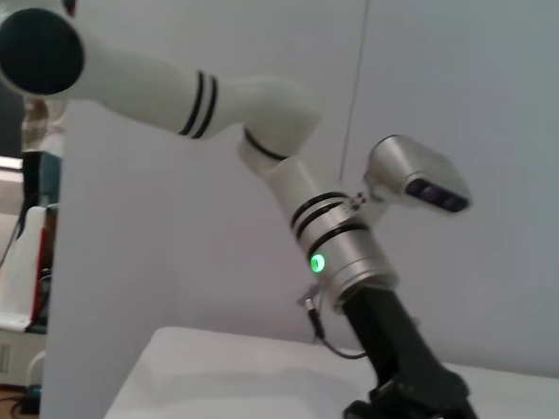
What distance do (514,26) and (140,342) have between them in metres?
0.654

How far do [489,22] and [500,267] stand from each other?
1.059ft

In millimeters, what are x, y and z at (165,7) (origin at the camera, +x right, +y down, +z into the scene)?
(-146, -259, 742)

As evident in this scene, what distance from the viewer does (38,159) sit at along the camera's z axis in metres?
2.027

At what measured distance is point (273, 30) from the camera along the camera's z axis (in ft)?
2.438

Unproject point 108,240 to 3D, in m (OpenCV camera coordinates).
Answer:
(-0.234, 0.042, 0.791)

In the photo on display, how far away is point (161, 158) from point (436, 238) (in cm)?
38.5

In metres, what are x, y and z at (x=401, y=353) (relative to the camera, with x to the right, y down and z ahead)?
(0.086, 0.101, 0.403)

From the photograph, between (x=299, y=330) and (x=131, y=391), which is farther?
(x=299, y=330)

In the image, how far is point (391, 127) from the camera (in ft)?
2.488

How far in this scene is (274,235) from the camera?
77.9cm

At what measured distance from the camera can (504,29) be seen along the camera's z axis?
0.745 metres

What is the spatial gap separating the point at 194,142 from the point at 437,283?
0.381 meters

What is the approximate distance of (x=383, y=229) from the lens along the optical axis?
777mm

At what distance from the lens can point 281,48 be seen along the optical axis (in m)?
0.746

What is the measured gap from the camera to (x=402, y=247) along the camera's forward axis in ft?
2.558

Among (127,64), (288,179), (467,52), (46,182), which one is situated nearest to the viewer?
(127,64)

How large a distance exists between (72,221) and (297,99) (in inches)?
17.18

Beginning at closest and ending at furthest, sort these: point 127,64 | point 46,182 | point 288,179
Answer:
1. point 127,64
2. point 288,179
3. point 46,182

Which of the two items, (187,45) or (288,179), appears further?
(187,45)

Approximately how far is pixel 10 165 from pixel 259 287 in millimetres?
4129

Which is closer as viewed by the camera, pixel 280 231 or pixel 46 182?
pixel 280 231

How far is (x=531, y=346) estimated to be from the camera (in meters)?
0.795
